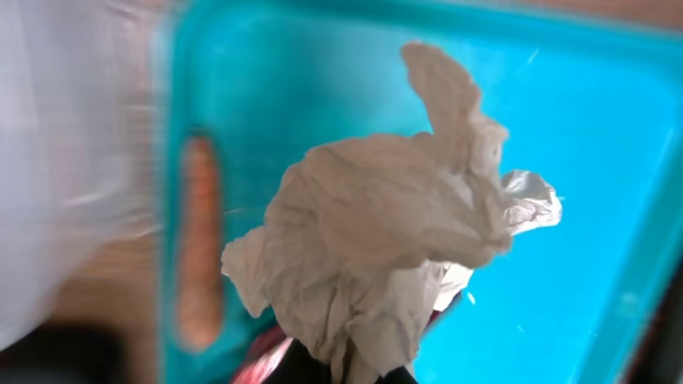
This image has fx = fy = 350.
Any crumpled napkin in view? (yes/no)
yes
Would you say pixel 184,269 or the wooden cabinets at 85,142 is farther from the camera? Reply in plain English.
No wooden cabinets in view, so I can't say.
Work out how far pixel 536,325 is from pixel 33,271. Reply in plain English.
approx 322 mm
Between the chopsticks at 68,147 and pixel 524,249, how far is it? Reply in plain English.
I don't see any chopsticks in this image.
